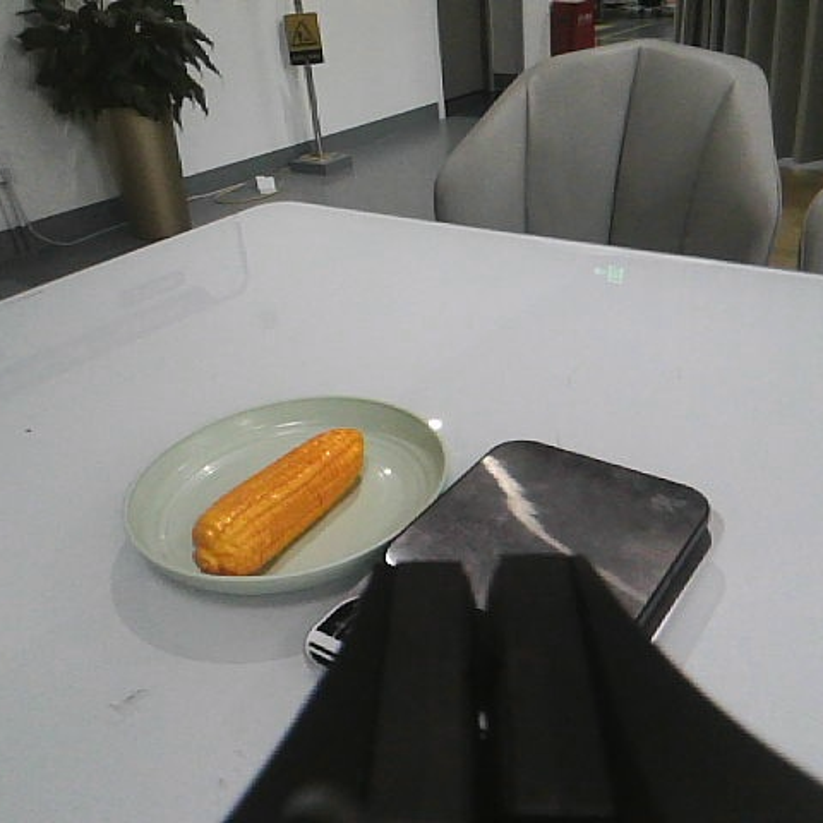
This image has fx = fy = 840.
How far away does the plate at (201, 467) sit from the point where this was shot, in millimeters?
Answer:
574 mm from the camera.
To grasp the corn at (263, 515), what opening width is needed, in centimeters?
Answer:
It measures about 4.3 cm.
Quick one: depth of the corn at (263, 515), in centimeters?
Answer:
47.0 cm or so.
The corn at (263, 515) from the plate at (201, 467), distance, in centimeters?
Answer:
Somewhere around 12.5 cm.
